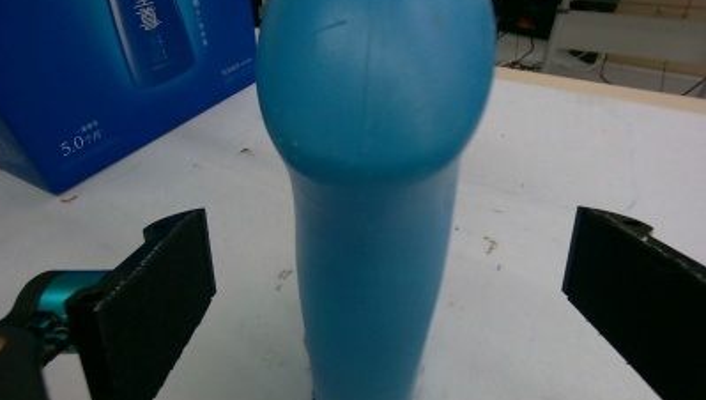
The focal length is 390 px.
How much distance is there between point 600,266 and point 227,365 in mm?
167

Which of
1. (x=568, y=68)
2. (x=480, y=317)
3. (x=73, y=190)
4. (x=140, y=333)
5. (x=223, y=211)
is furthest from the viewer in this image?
(x=568, y=68)

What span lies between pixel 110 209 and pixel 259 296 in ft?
0.473

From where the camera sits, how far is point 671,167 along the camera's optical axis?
30.8 cm

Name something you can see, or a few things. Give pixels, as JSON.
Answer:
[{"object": "bottle", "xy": [374, 192]}]

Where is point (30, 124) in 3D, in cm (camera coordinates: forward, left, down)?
(25.8, 22.1, -5.2)

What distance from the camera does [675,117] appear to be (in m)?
0.368

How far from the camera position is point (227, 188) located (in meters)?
0.292

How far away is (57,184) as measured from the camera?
28.4 centimetres

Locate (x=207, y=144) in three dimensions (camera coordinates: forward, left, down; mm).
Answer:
(341, 130, -50)

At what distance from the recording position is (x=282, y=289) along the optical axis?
0.723ft

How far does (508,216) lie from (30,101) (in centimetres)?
33.3

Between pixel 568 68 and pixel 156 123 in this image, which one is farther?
pixel 568 68

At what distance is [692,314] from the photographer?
0.066m

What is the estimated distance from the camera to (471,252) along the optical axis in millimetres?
240

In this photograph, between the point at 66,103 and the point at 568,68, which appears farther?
the point at 568,68

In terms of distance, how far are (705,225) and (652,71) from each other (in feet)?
7.623

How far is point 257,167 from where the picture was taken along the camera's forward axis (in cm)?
31.2
